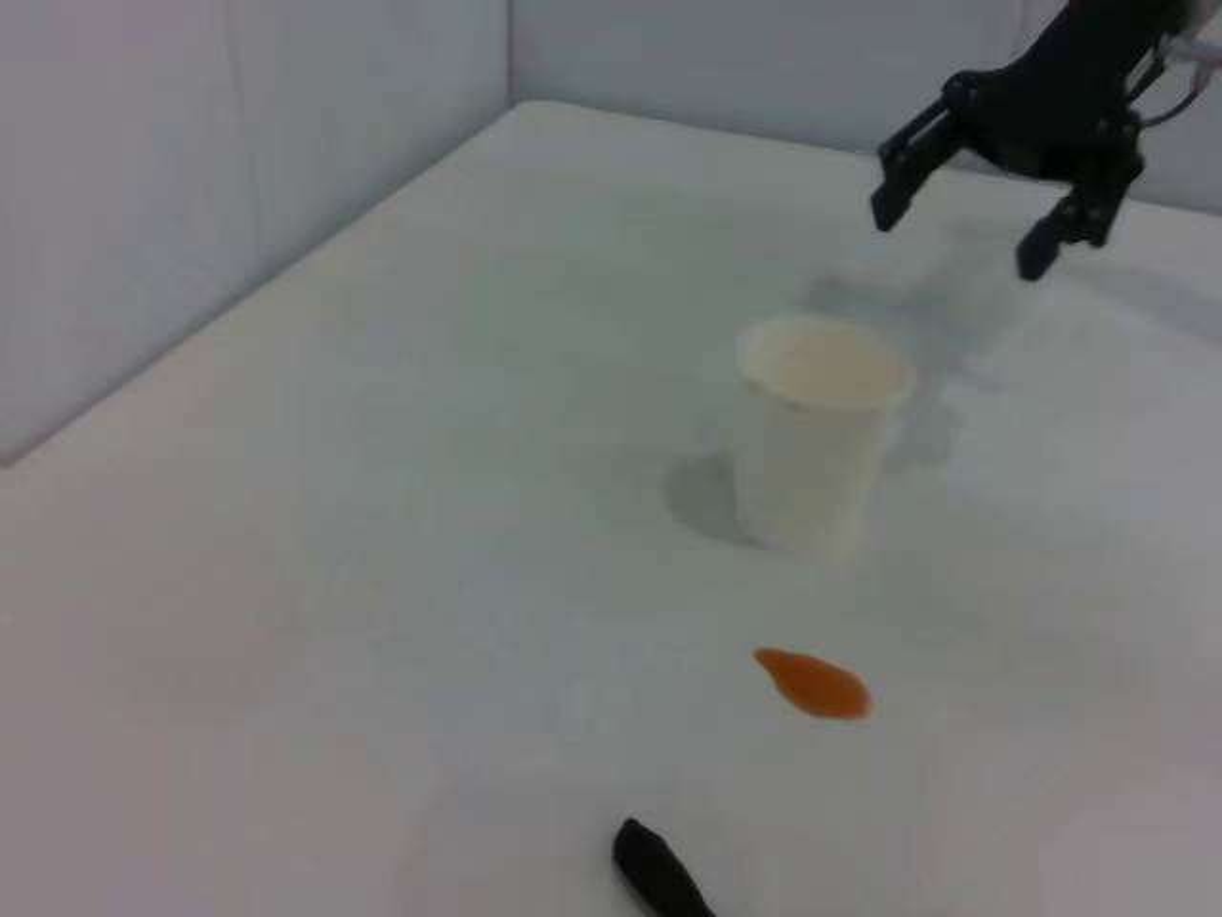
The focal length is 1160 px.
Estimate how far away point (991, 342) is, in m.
0.672
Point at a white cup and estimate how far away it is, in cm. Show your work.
Position in the image: (791, 467)
Edge pixels: (758, 542), (843, 321)
Span in the image = sqrt((843 - 758)^2 + (542 - 321)^2) = 237 px
Actual span ≈ 9.8 cm
Depth = focal length * actual span / span in the image = 1160 * 9.8 / 237 = 48.0 cm
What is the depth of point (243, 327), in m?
0.612
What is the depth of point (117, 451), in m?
0.511
